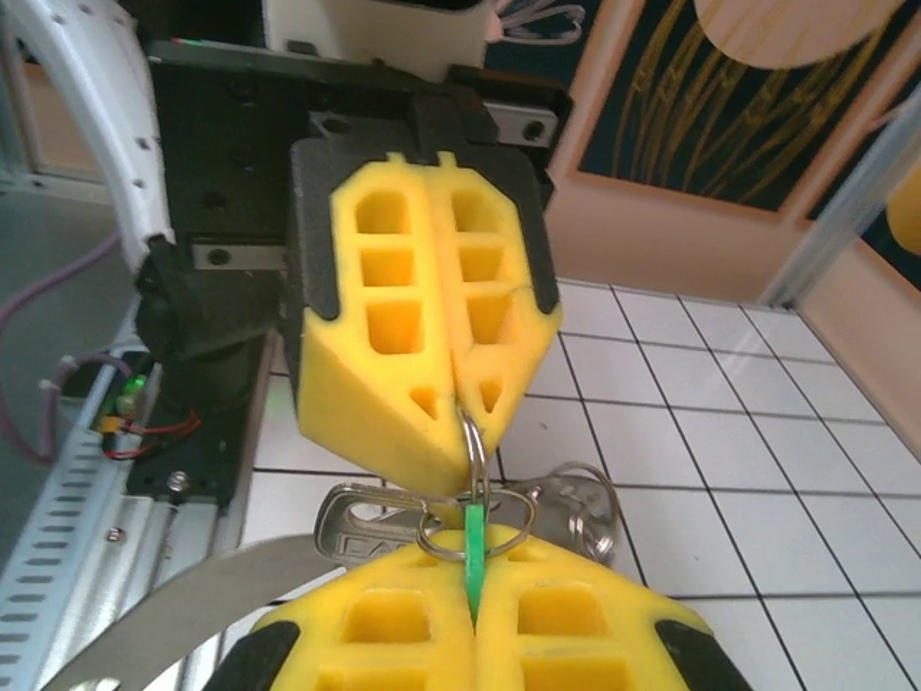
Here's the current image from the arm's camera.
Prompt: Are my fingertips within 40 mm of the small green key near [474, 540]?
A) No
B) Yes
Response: B

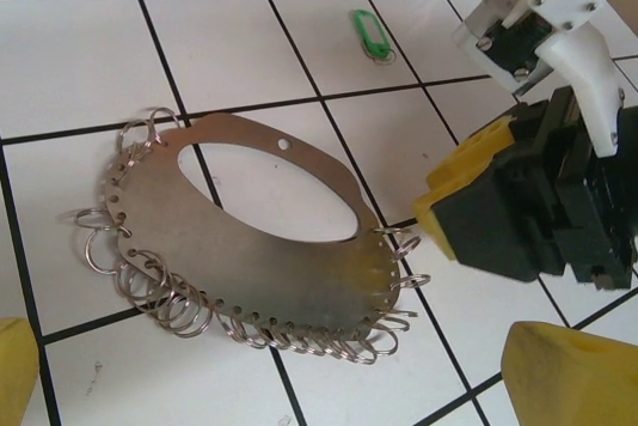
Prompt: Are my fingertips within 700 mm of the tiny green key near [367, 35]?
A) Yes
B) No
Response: A

